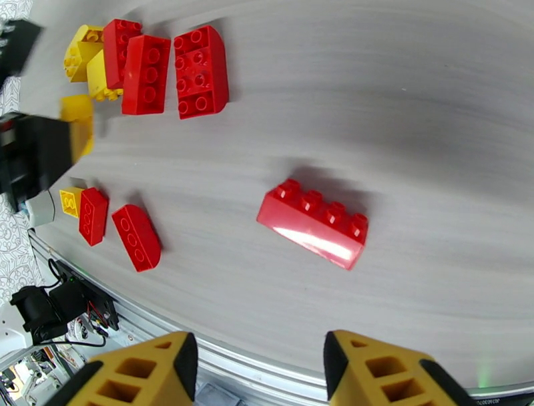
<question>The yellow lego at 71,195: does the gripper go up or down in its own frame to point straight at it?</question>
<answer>down</answer>
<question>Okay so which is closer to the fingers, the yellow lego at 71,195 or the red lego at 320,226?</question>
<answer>red lego</answer>
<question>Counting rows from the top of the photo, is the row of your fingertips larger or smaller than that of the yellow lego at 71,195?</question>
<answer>larger</answer>
